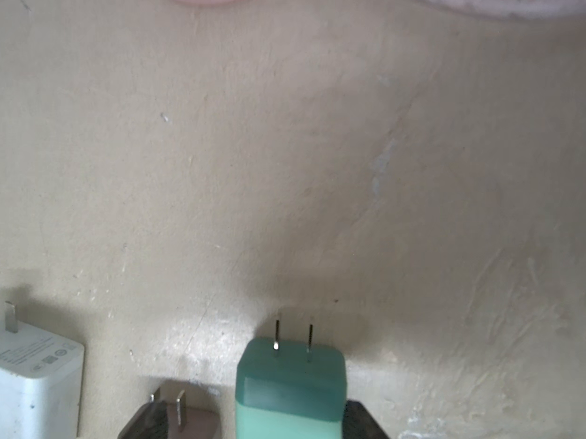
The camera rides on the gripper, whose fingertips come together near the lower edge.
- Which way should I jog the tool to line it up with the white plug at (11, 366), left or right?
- Left
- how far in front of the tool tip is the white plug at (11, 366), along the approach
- Roughly 39 mm
